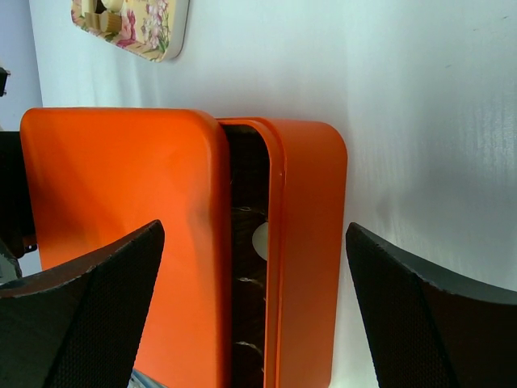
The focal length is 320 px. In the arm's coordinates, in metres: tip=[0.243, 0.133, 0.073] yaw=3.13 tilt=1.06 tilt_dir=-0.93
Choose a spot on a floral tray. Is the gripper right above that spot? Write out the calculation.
Floral tray: at (151, 32)
Spot straight below the gripper: (253, 231)
Gap right in the picture ≈ -0.205 m
Gap up in the picture ≈ 0.159 m
Picture right, in the arm's axes = (cos(yaw), sin(yaw)) = (cos(3.13), sin(3.13)) = (-1.000, 0.012)
Picture up, in the arm's axes = (-sin(yaw), cos(yaw)) = (-0.012, -1.000)
Move = gap right * picture right + gap up * picture up = -0.205 * (-1.000, 0.012) + 0.159 * (-0.012, -1.000) = (0.203, -0.161) m
Goal = tip + move = (0.243, 0.133) + (0.203, -0.161) = (0.446, -0.028) m
Distance to move = sqrt(0.203^2 + (-0.161)^2) = 0.259 m
Lined up (within 0.02 m)? 0.259 >= 0.02, so no
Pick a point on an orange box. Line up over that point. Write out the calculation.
Orange box: at (110, 170)
Spot straight below the gripper: (253, 231)
Gap right in the picture ≈ -0.081 m
Gap up in the picture ≈ 0.028 m
Picture right, in the arm's axes = (cos(yaw), sin(yaw)) = (cos(3.13), sin(3.13)) = (-1.000, 0.012)
Picture up, in the arm's axes = (-sin(yaw), cos(yaw)) = (-0.012, -1.000)
Move = gap right * picture right + gap up * picture up = -0.081 * (-1.000, 0.012) + 0.028 * (-0.012, -1.000) = (0.081, -0.029) m
Goal = tip + move = (0.243, 0.133) + (0.081, -0.029) = (0.324, 0.104) m
Distance to move = sqrt(0.081^2 + (-0.029)^2) = 0.086 m
Already lined up (within 0.02 m)? 0.086 >= 0.02, so no
